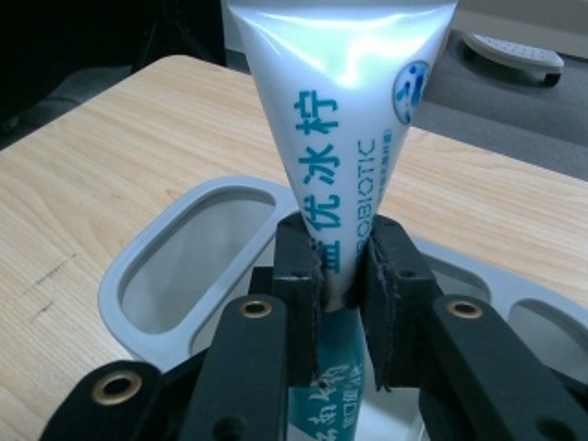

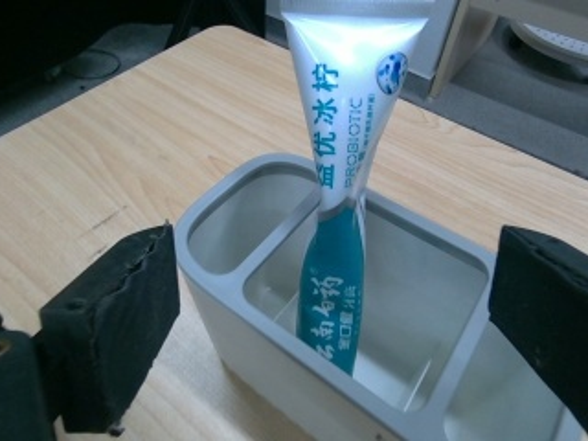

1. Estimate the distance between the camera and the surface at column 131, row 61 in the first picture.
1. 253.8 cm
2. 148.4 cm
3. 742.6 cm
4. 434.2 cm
2
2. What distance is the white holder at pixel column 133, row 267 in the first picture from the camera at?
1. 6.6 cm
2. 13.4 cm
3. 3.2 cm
2
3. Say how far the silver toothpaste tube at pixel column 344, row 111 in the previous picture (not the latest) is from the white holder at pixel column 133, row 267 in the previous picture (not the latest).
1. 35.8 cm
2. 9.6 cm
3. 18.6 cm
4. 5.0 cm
2
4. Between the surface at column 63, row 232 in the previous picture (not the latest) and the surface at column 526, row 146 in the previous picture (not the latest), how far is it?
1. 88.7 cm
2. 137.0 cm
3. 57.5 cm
2
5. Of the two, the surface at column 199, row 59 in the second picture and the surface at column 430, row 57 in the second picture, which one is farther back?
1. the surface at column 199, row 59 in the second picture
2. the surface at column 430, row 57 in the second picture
2
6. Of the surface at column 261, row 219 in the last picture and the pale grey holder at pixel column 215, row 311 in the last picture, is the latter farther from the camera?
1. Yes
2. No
2
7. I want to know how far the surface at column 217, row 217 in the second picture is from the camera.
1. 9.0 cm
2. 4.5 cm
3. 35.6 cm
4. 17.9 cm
4
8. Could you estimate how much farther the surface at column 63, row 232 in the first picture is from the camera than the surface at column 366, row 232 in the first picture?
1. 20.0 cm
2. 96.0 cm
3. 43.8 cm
1
